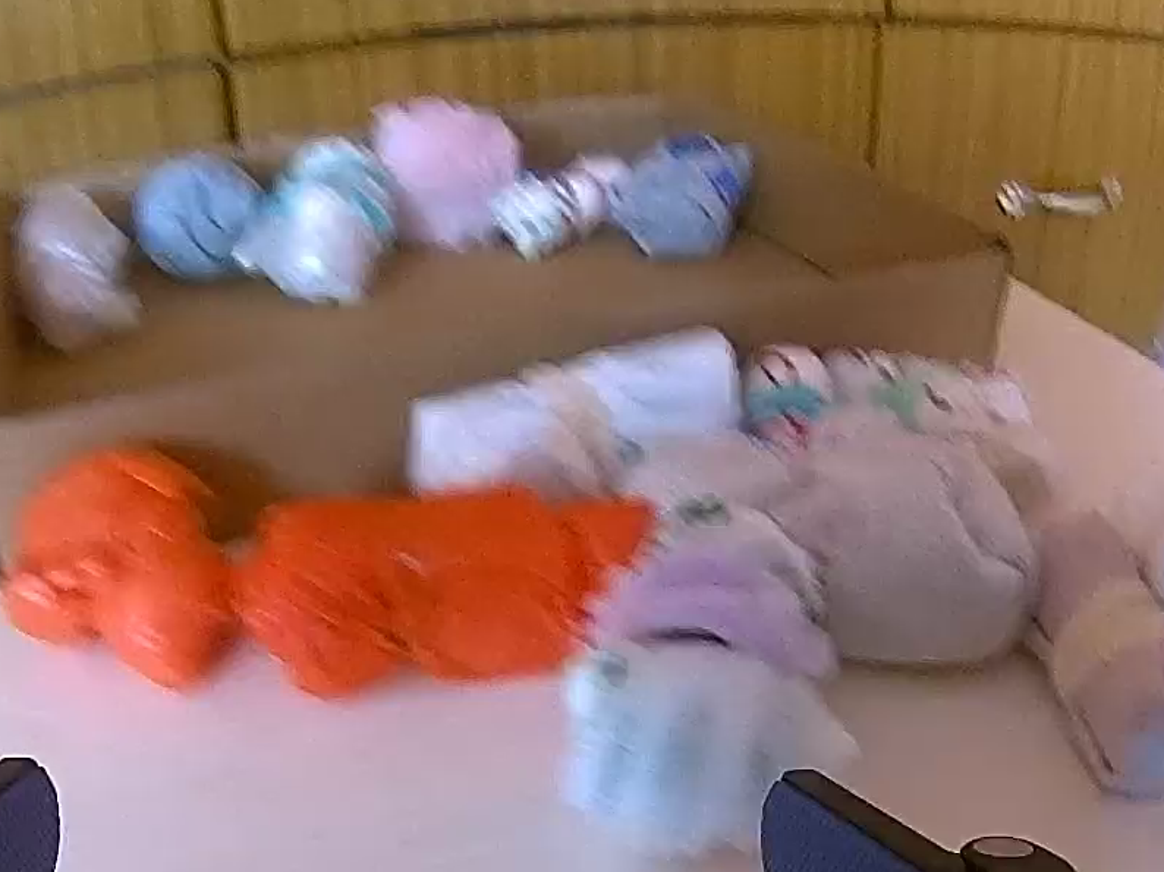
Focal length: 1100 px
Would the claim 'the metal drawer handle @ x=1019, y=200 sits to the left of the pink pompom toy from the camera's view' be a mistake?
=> yes
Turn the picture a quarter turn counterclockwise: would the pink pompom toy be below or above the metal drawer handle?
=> below
